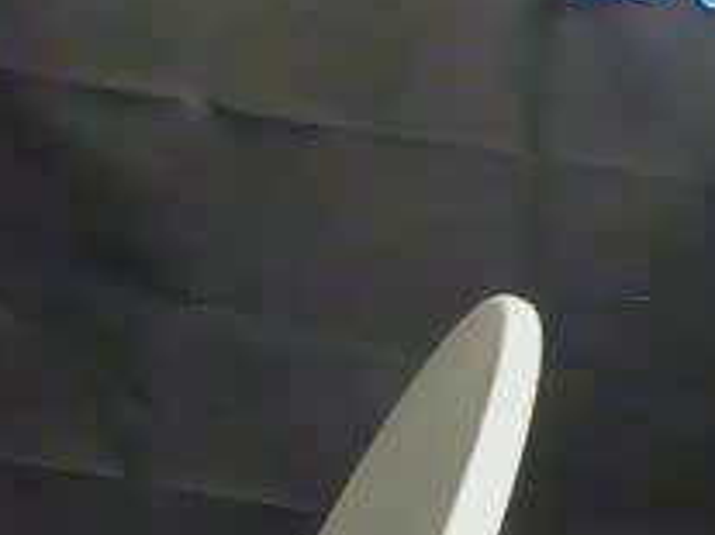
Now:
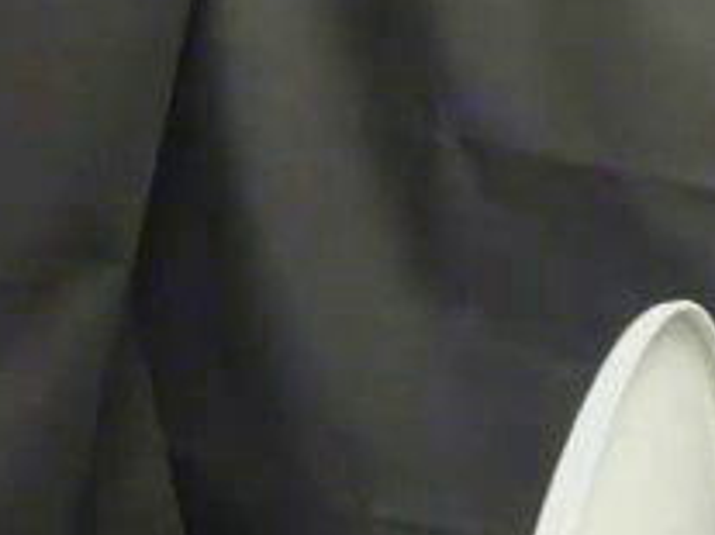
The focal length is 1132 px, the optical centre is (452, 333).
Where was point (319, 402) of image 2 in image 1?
out of view
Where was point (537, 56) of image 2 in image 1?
out of view
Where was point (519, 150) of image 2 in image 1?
out of view
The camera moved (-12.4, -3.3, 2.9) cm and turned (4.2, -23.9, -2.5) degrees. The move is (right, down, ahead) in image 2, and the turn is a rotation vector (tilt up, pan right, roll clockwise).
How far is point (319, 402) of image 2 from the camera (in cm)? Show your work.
Same point in image 1: out of view, so can't triangulate
Depth by eye ≈ 105.2 cm
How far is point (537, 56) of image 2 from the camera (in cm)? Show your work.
Same point in image 1: out of view, so can't triangulate
Depth by eye ≈ 101.6 cm
